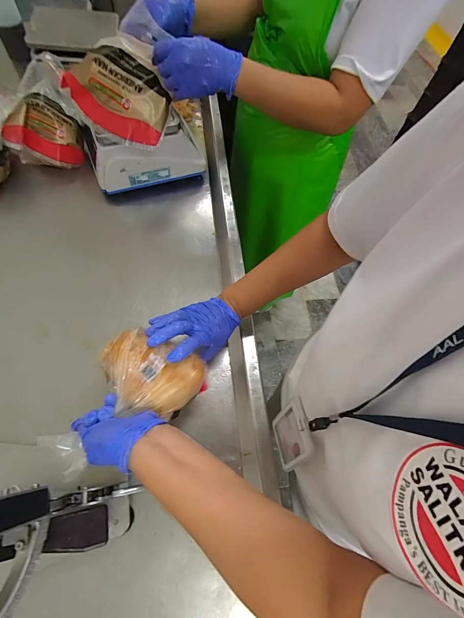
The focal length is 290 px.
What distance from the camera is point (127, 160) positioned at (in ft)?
2.122

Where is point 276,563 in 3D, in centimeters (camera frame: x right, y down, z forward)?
(3.6, 20.7, 23.8)

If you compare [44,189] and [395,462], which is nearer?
[395,462]

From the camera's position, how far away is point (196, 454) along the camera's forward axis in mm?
309

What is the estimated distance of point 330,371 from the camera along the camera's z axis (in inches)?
10.98

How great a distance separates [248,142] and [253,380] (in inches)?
24.74

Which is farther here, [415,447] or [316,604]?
[316,604]

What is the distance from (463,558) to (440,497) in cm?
2.8

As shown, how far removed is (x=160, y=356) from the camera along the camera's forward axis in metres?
0.403

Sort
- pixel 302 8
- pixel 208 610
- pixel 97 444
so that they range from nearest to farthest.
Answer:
pixel 97 444 → pixel 208 610 → pixel 302 8

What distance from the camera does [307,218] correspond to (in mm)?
889

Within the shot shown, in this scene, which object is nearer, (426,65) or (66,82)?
(66,82)

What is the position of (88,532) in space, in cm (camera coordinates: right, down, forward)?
(-17.8, 27.8, 36.5)

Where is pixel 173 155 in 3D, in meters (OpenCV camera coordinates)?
(-0.136, -0.356, 0.678)

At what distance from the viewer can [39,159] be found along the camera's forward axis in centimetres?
70.6

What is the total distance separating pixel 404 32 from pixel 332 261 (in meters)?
0.391

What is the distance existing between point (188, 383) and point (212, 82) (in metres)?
0.529

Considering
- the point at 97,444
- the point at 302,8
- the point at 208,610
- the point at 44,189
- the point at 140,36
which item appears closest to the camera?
the point at 97,444

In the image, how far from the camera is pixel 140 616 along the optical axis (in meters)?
0.396

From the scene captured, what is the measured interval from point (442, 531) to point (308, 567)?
12.2 centimetres

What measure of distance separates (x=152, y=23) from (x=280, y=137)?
1.088 ft

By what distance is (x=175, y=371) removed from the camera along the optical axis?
15.94 inches

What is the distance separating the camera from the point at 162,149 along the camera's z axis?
2.153 feet
